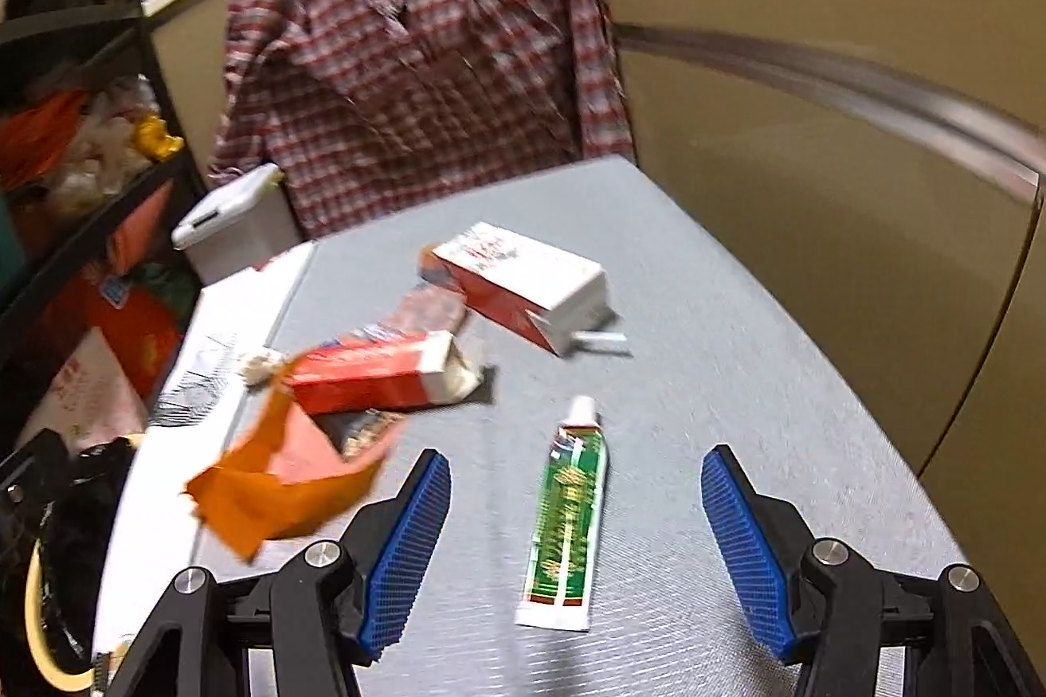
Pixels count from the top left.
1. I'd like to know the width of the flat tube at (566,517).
2.9 cm
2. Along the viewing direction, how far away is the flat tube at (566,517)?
20.8 cm
